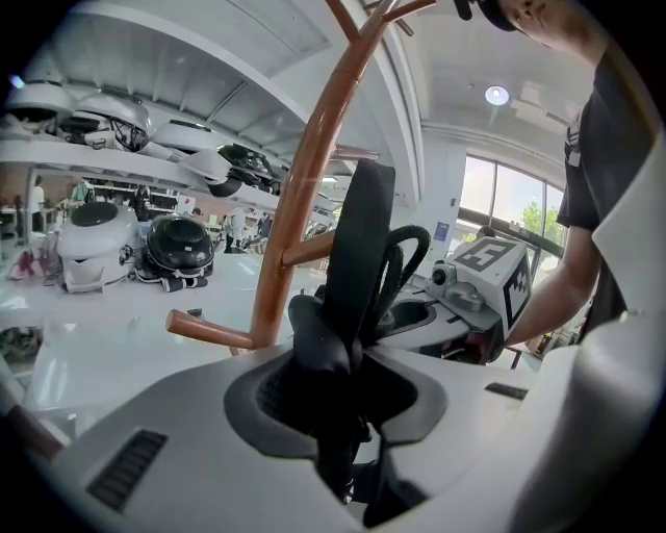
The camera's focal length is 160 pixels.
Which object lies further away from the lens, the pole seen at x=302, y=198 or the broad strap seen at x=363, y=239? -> The pole.
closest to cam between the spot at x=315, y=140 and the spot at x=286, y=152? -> The spot at x=315, y=140.
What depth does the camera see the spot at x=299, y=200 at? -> Roughly 13.7 cm.
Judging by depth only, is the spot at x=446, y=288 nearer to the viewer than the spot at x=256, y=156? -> Yes.
